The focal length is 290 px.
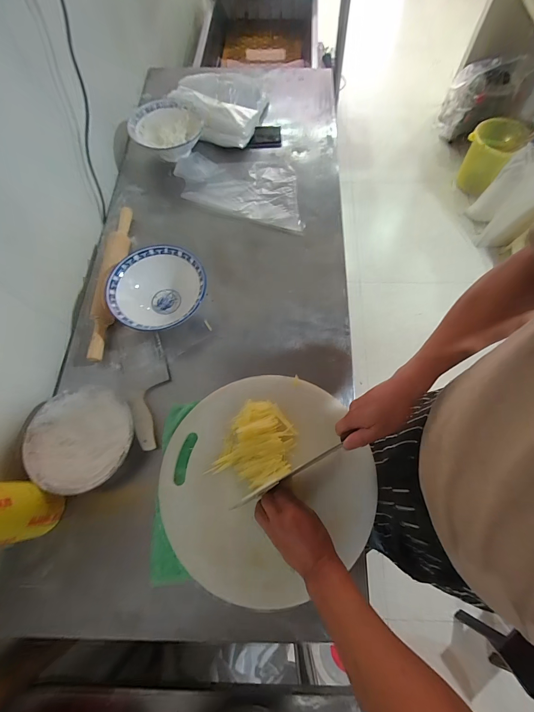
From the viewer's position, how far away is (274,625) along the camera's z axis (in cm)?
43.6

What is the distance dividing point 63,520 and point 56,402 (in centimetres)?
20.3

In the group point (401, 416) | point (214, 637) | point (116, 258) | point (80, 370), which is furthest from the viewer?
point (116, 258)

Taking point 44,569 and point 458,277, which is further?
point 458,277

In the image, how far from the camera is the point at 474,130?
71.07 inches

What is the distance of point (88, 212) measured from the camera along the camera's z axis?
75.9cm

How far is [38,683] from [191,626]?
312mm

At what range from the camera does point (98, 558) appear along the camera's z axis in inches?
18.56

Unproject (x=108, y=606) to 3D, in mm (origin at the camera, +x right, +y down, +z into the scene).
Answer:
(-244, 390, 452)

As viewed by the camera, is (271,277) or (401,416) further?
(271,277)

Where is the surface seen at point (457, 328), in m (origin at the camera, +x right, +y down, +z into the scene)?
(0.254, -0.035, 0.379)

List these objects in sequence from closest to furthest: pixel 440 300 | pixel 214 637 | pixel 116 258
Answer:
pixel 214 637, pixel 116 258, pixel 440 300

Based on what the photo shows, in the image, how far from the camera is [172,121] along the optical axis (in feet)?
2.709

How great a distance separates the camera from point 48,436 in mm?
529

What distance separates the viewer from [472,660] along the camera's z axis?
3.203 ft

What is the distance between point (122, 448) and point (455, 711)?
524 mm

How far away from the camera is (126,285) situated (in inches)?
25.05

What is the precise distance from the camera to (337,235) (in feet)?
2.402

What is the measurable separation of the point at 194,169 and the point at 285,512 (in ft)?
2.810

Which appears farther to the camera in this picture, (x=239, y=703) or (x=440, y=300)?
(x=440, y=300)

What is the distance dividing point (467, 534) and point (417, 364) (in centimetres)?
20.9

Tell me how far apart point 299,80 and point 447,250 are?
135.8 centimetres

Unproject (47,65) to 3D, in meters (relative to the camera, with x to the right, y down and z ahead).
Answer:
(-0.406, -0.539, 0.594)
